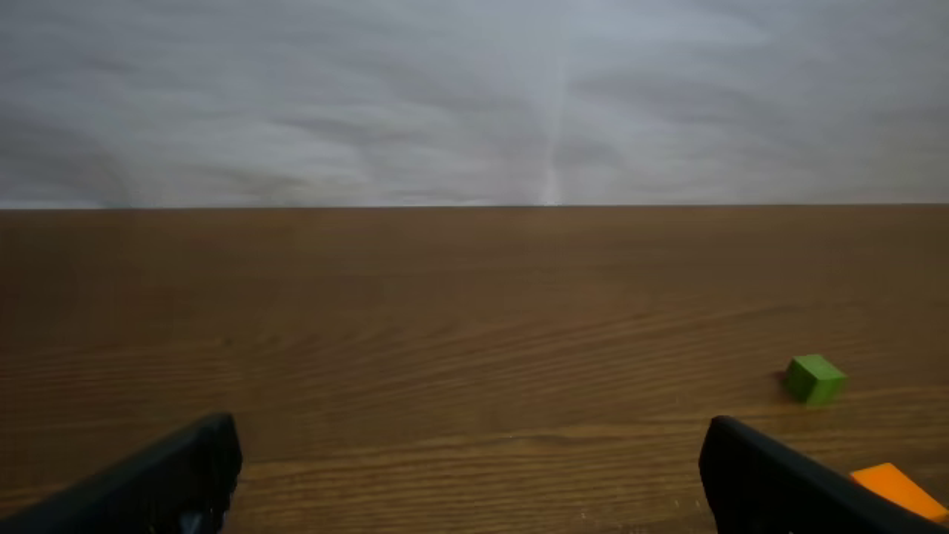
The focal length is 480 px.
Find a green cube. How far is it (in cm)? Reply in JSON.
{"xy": [816, 378], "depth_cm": 36.2}
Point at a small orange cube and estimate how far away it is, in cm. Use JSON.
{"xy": [891, 482], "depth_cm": 30.4}
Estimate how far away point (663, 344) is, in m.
0.42
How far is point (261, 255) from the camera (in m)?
0.51
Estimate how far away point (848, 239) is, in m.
0.67
